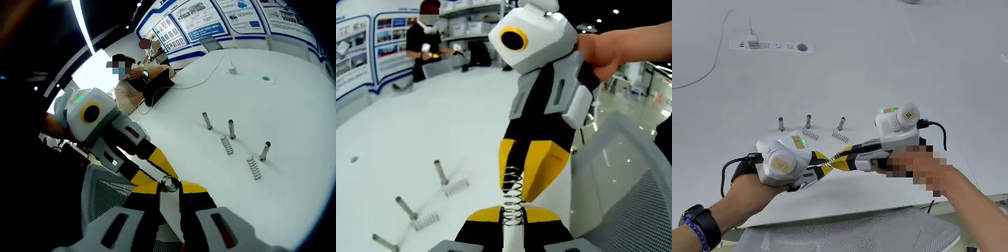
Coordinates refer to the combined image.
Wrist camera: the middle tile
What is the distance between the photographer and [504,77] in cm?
110.9

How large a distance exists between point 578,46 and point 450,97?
0.660 meters

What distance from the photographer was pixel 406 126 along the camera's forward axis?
44.6 cm

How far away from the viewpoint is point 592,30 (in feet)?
11.718

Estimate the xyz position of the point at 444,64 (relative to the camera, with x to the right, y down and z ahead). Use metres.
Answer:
(-0.655, -0.684, 1.429)

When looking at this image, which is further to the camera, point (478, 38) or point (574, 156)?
point (478, 38)

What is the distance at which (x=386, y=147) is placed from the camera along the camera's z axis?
0.336 m

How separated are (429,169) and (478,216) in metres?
0.258

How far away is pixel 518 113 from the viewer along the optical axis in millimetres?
144

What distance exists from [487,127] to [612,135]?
33.6cm

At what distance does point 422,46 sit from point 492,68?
2.659ft

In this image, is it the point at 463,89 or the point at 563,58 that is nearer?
the point at 563,58

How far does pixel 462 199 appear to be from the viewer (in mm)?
227

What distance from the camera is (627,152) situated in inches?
7.42

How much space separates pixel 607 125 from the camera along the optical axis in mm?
258

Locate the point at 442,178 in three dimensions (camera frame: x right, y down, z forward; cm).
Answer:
(-11.7, 9.7, 24.6)

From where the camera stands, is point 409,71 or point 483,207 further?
point 409,71

